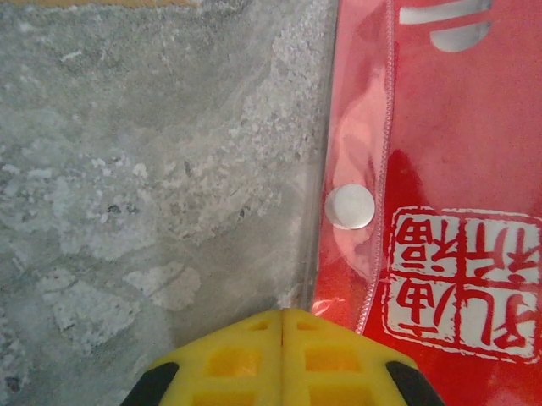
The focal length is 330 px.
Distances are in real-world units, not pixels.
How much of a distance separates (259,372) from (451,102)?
0.084 meters

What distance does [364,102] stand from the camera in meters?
0.096

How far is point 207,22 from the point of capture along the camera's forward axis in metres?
0.079

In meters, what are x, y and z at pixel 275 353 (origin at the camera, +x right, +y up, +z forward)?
(0.000, -0.030, 0.066)

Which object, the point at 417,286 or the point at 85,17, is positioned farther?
the point at 417,286

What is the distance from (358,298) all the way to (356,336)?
2.1 cm

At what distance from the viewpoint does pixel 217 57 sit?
0.080 metres

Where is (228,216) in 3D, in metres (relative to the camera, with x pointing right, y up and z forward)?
(-0.012, -0.003, 0.085)

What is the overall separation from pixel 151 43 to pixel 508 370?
115mm

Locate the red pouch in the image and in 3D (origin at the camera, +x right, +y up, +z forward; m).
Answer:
(457, 169), at (0.049, 0.009, 0.088)

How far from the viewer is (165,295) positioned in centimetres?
7.9

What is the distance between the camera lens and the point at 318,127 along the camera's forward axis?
0.316ft

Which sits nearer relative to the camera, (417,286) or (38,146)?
(38,146)

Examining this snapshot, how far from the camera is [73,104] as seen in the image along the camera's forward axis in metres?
0.067

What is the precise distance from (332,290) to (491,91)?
0.069 m

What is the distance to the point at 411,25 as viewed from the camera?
9.7 cm

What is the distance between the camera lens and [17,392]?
6.6cm
